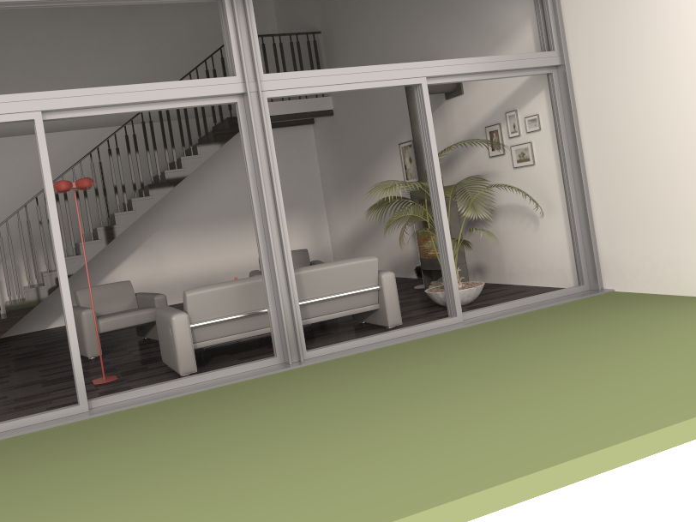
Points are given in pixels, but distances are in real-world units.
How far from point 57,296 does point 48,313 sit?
0.29 meters

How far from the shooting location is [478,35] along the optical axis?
335 inches

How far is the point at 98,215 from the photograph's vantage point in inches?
471

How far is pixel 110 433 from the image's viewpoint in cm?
493

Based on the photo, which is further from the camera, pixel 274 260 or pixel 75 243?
pixel 75 243

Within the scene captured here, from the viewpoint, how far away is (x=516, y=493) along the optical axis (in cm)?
321

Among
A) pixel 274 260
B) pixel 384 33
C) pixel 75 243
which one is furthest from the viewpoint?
pixel 75 243

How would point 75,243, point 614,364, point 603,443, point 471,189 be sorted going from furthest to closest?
point 75,243, point 471,189, point 614,364, point 603,443

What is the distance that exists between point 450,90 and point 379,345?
13.1ft

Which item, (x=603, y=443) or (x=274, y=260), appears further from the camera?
(x=274, y=260)

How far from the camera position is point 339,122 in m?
12.3

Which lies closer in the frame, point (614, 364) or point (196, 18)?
point (614, 364)

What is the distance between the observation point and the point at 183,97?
5775mm

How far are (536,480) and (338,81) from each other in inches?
157

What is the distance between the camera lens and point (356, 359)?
602 centimetres

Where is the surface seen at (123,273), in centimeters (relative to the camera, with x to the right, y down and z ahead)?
(-359, 20, 1214)

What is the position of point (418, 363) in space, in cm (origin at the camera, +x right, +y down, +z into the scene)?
(51, 74, 555)

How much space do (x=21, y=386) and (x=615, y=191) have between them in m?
5.81

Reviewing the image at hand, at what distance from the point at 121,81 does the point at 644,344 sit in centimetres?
1055

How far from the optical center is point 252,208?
6.15 m

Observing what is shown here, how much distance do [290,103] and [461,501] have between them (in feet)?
32.3

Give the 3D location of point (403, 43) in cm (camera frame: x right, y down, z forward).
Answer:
(74, -292, 1004)

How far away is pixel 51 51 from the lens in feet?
41.3
